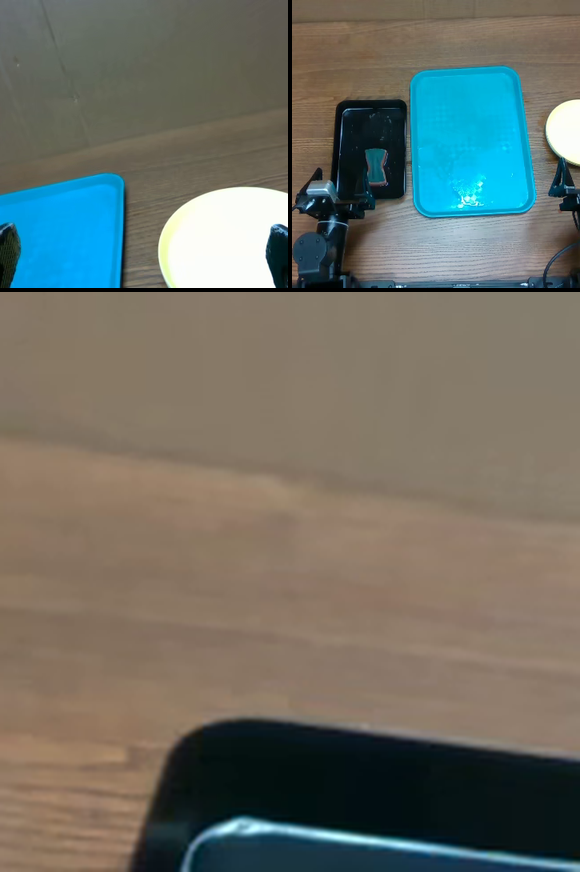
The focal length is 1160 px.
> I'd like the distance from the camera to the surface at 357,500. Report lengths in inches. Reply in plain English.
The camera is separated from the surface at 357,500 by 23.6 inches.
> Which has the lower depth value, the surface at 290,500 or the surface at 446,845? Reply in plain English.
Depth-wise, of the surface at 290,500 and the surface at 446,845, the nearer is the surface at 446,845.
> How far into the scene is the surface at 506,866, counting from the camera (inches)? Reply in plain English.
The distance between the lens and the surface at 506,866 is 14.1 inches.
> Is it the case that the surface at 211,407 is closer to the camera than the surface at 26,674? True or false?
False
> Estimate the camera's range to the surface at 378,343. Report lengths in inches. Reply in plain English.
The distance from the camera to the surface at 378,343 is 22.9 inches.
